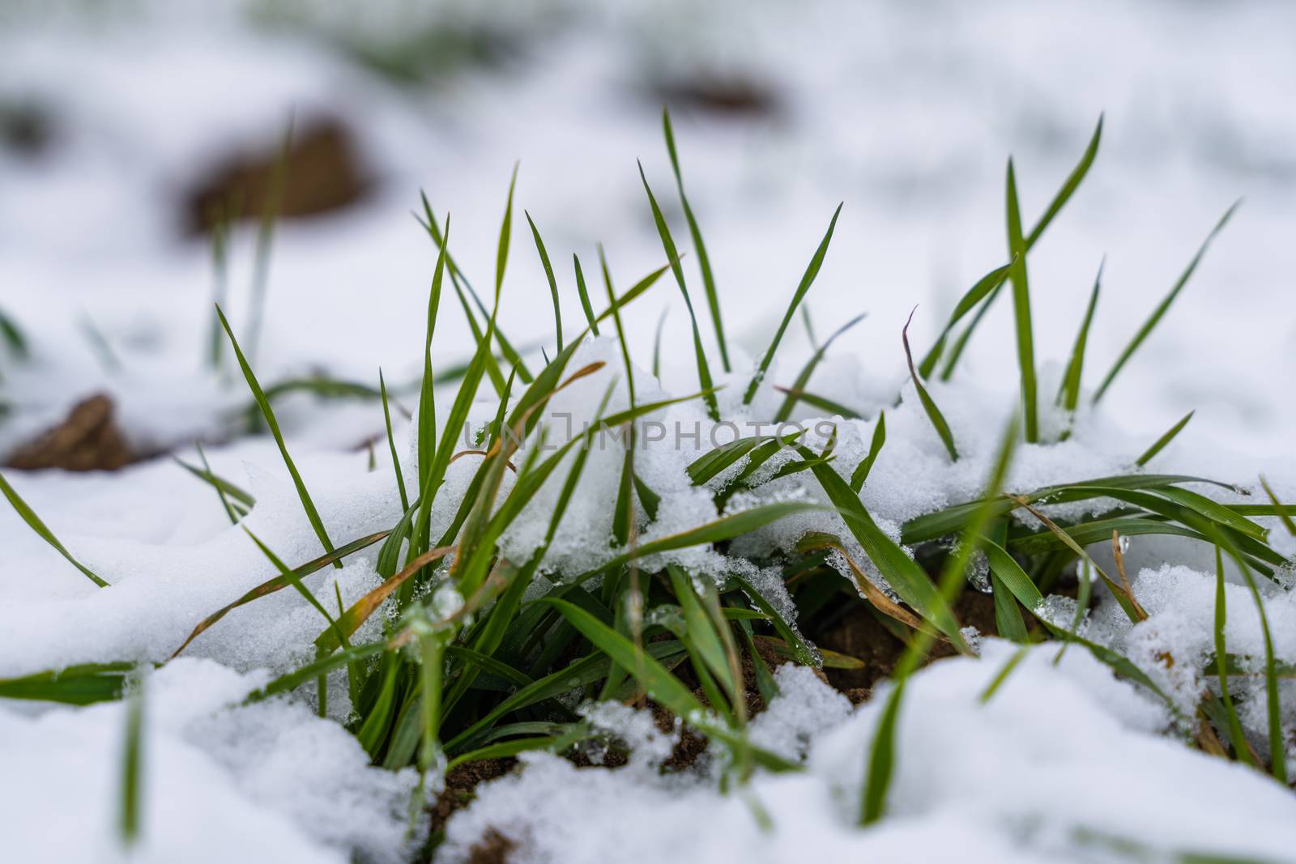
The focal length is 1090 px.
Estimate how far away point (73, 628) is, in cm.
22.8
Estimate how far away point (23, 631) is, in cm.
22.7
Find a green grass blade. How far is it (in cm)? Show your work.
Position in the image: (926, 636)
Edge pixels: (859, 823), (1015, 419)
Apparent span = √((1015 − 859)² + (823 − 419)²) = 433 px
Physical span ≈ 7.0 cm
Depth = focal length × physical span / apparent span = 1090 × 7.0 / 433 = 17.6 cm
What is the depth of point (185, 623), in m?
0.237
